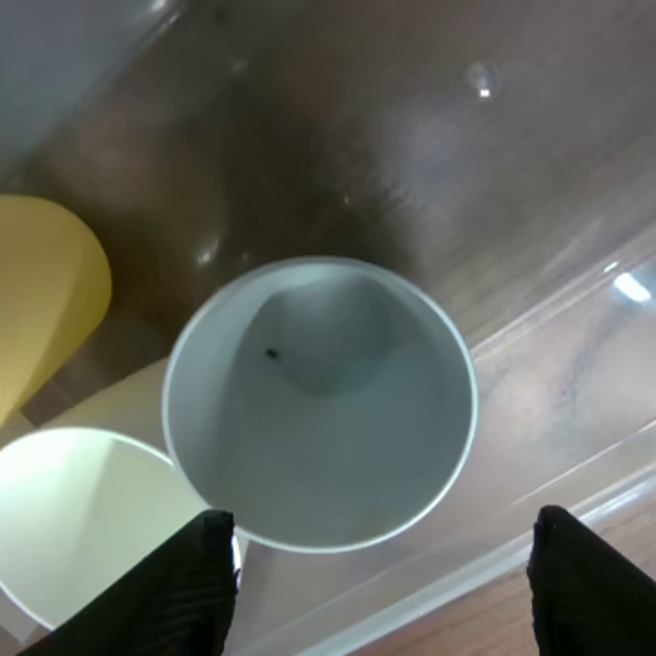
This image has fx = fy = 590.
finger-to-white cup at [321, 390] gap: 136 mm.
